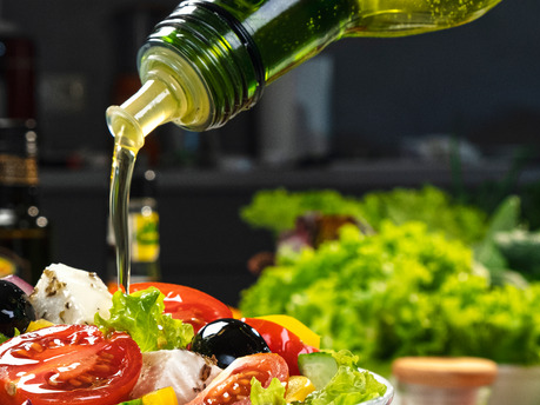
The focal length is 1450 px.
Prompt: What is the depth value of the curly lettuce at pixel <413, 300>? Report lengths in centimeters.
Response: Maybe 83.4 centimeters.

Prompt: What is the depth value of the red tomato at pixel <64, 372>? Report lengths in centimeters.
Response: Maybe 52.8 centimeters.

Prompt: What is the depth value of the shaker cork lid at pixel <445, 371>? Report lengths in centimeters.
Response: Maybe 74.0 centimeters.

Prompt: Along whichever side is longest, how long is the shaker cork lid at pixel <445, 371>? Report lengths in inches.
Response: Around 2.1 inches long.

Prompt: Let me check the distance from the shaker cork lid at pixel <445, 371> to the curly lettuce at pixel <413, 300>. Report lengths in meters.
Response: It's about 0.099 meters.

